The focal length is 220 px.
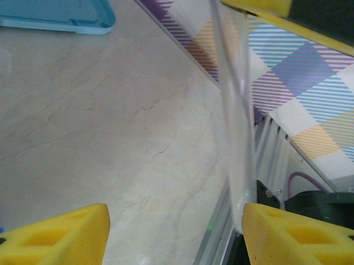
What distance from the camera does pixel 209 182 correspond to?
1.116 feet

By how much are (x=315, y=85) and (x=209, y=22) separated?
26.7cm

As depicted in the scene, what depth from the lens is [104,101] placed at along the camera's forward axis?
29.7cm

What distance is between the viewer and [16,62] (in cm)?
25.2

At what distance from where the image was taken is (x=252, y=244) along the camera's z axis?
8.3 cm

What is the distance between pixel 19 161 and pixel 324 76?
0.54 m

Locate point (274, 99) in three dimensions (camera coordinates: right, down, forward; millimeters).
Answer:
(242, -80, 519)

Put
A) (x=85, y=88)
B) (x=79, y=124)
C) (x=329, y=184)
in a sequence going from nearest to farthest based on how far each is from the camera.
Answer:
1. (x=79, y=124)
2. (x=85, y=88)
3. (x=329, y=184)

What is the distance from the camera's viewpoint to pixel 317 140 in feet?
1.74

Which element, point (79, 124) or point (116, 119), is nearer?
point (79, 124)

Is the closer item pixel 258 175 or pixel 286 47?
pixel 258 175

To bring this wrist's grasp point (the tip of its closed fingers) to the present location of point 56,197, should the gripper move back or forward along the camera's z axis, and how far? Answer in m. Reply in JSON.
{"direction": "forward", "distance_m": 0.124}

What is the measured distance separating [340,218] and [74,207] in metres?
0.28

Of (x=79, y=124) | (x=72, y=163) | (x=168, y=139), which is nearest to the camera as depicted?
(x=72, y=163)

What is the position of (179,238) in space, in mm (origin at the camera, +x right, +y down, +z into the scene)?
(7, 133, 271)

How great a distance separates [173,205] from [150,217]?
0.04 m

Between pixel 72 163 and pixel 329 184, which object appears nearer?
pixel 72 163

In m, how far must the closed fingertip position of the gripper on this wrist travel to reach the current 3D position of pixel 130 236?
0.17

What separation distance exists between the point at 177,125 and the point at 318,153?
1.364 ft

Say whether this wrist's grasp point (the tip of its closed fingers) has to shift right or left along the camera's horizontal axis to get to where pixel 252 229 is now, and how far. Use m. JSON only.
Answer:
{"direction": "right", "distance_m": 0.029}

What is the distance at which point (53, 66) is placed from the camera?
27.6 cm

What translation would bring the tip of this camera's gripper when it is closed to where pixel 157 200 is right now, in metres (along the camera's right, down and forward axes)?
(-0.022, 0.050, 0.185)

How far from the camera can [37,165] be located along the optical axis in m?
0.22

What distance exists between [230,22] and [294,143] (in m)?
0.55

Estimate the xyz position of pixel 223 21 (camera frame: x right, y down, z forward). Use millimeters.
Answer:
(21, -48, 92)

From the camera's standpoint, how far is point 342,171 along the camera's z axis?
0.55 meters

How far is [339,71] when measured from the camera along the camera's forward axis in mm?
425
